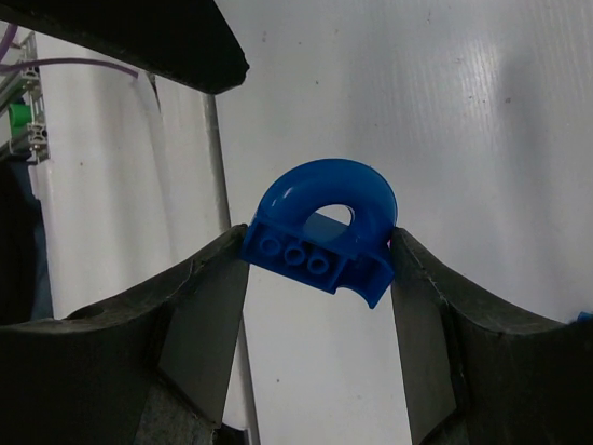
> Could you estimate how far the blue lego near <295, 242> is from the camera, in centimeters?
roughly 13.0 cm
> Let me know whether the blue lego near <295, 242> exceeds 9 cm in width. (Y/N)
N
